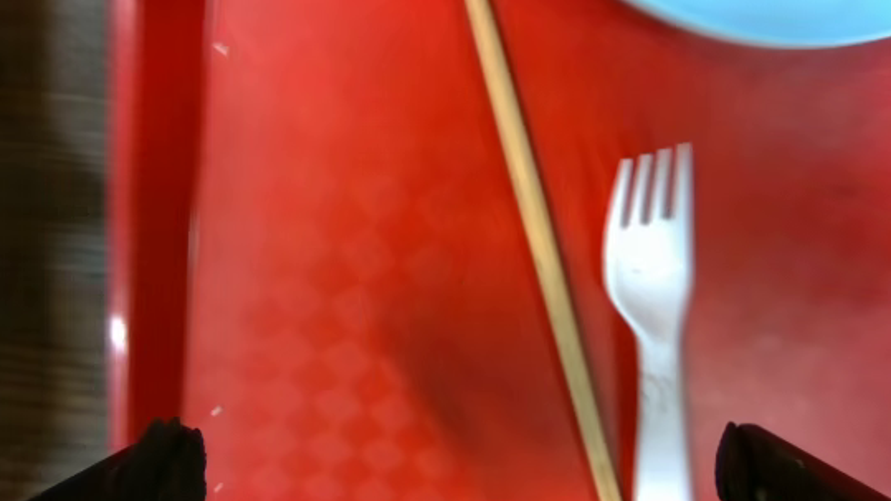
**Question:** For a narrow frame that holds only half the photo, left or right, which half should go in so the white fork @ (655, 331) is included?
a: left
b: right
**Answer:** b

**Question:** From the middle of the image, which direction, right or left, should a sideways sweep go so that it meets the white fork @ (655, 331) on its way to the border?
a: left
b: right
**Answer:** b

